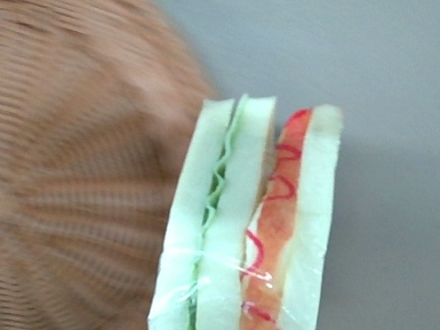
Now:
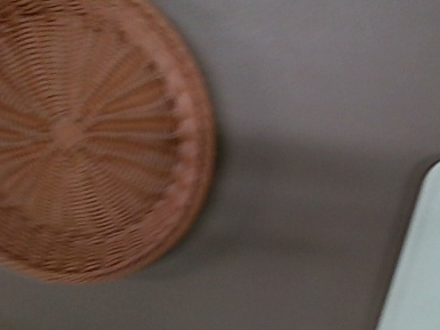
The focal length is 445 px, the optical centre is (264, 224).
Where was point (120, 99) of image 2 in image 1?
[73, 145]
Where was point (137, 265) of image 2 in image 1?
out of view
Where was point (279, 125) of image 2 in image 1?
hidden
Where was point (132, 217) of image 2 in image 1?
[89, 327]
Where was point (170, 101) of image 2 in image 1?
[160, 144]
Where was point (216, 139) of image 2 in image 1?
hidden
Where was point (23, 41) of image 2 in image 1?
out of view
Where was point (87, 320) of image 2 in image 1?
out of view
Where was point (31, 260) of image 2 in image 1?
out of view
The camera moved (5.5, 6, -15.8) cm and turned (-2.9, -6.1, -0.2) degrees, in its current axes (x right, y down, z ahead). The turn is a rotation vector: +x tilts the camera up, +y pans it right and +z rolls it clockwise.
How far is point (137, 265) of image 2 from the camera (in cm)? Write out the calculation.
Same point in image 1: out of view, so can't triangulate
Estimated depth ≈ 44.0 cm
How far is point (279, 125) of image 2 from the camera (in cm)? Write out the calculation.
Same point in image 1: hidden, so can't triangulate
Estimated depth ≈ 43.6 cm
